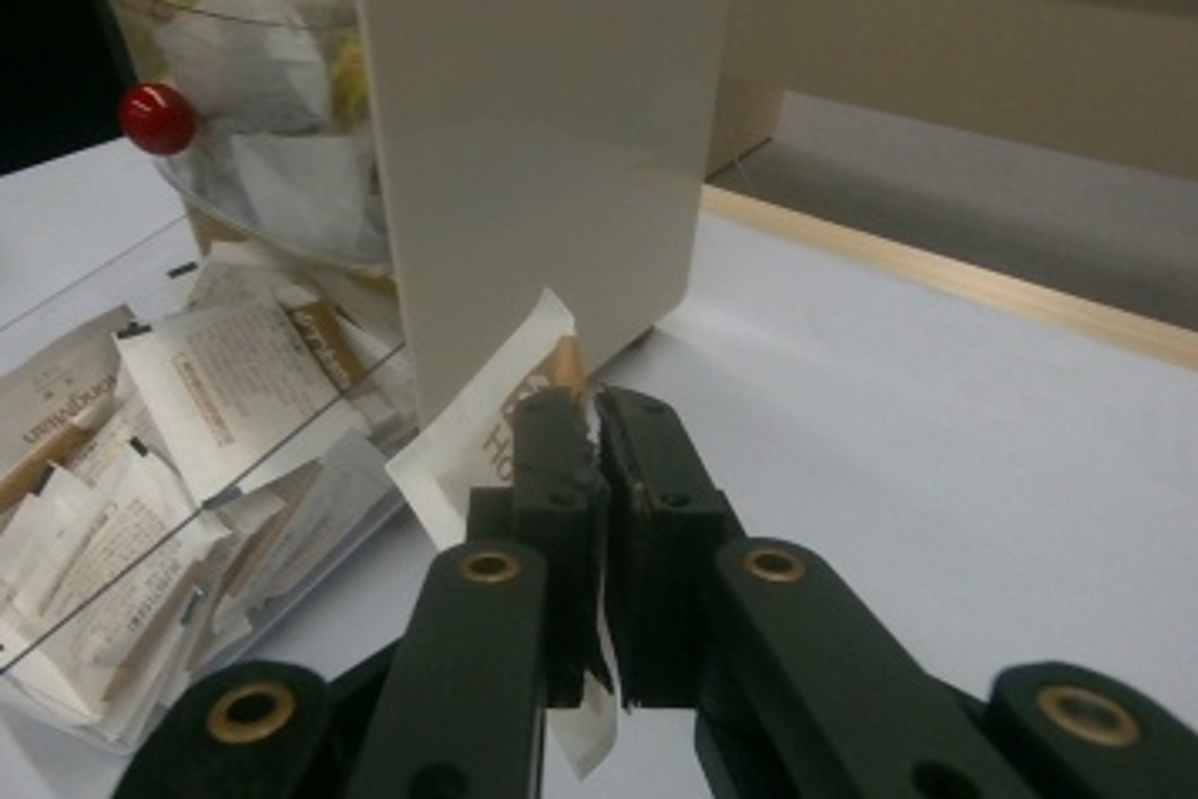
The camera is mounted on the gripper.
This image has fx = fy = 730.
A grasp on the red knob at (156, 115) requires a jaw opening of about 17mm.
